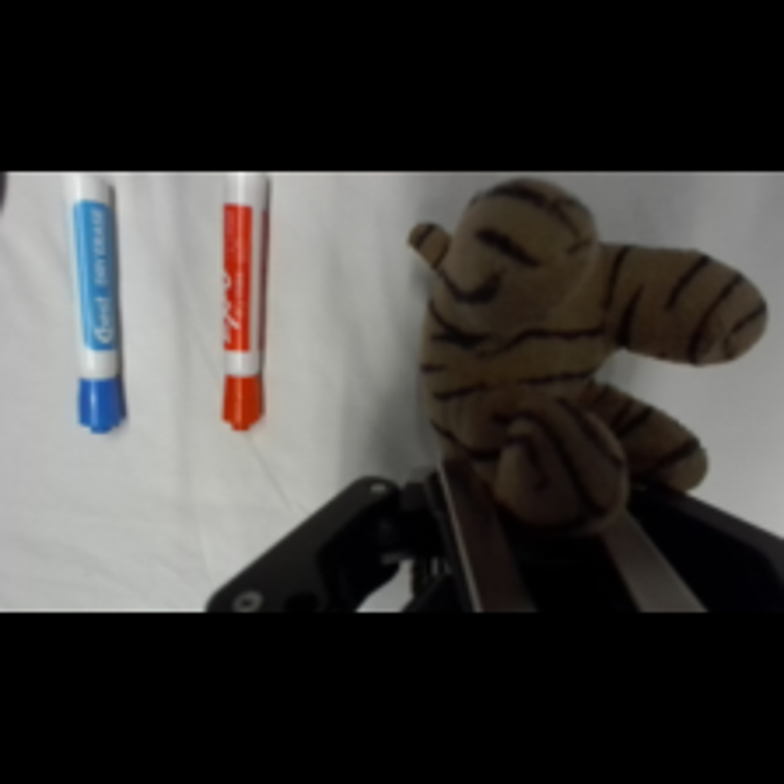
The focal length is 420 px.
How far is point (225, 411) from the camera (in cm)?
20.9
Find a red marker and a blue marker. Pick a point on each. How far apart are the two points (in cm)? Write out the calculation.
Red marker: at (243, 299), depth ~ 19.5 cm
Blue marker: at (96, 299), depth ~ 20.2 cm
Difference across the image ~ 7.3 cm
Depth difference = 20.2 - 19.5 = 0.7 cm
Straight-line distance = sqrt(difference across the image**2 + depth difference**2) = sqrt(7.3**2 + 0.7**2) = 7.3 cm
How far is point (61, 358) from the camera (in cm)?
22.1
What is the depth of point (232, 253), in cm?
19.0
